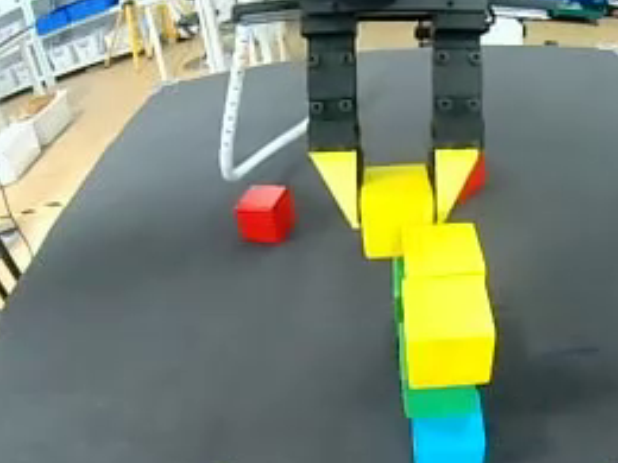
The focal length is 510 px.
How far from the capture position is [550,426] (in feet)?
0.67

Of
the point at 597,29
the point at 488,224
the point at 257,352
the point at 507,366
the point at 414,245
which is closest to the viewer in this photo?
the point at 414,245

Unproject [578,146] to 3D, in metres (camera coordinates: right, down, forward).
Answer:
(0.233, -0.084, 0.398)

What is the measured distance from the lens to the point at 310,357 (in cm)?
27.3

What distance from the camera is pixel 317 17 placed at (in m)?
0.20

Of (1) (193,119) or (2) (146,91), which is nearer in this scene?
(1) (193,119)

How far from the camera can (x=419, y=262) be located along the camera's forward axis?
0.608 feet

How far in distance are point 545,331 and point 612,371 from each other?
0.04 meters

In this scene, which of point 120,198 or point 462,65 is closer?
point 462,65

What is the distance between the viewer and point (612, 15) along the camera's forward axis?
10.615 feet

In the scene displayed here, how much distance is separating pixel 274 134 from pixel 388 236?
31.1 cm

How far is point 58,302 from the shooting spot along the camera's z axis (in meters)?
0.37

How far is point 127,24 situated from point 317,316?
4.53 m

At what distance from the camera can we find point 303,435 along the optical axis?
0.23 metres

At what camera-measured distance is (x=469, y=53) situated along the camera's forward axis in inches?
7.70

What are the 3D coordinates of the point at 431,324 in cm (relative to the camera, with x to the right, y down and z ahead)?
(4.1, 3.1, 16.3)

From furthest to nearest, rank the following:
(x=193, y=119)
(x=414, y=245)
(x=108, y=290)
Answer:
(x=193, y=119) → (x=108, y=290) → (x=414, y=245)

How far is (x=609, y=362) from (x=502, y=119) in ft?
0.95

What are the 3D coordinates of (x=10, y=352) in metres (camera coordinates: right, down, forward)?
(-0.237, 0.080, 0.333)

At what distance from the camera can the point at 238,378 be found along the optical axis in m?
0.27

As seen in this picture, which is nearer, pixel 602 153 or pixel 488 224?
pixel 488 224

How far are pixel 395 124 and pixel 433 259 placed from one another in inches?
12.37

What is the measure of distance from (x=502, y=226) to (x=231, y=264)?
0.19 m
